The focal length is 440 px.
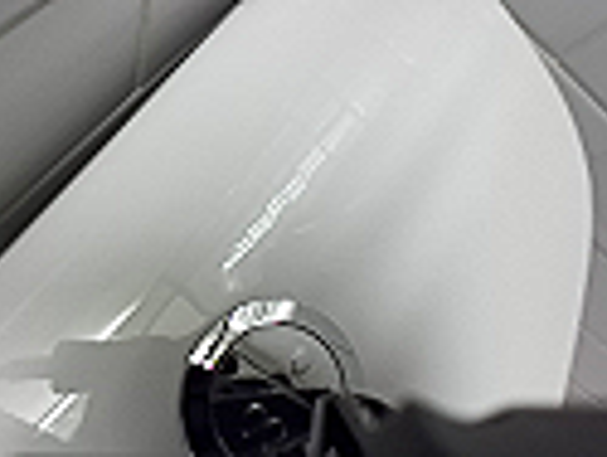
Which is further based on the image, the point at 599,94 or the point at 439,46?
the point at 599,94

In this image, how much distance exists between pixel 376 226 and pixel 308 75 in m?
0.070

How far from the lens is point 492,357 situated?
0.603 feet

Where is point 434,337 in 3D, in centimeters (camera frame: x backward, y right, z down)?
(-17.8, 5.2, 4.4)

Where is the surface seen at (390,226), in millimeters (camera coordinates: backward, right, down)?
(-187, 36, -1)

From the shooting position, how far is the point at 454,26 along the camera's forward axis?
223 mm

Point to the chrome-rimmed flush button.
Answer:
[264, 367]

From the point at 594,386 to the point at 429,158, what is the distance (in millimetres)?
465

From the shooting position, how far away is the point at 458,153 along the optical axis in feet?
0.679

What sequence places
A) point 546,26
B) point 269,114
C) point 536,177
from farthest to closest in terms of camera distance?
point 546,26 → point 536,177 → point 269,114

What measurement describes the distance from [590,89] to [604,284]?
191 millimetres

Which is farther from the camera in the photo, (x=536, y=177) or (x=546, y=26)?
(x=546, y=26)

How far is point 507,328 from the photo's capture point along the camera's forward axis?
189 mm

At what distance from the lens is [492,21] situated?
231mm

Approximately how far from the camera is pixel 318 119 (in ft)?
0.607

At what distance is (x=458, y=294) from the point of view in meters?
0.186

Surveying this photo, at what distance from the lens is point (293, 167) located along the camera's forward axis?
0.584 ft
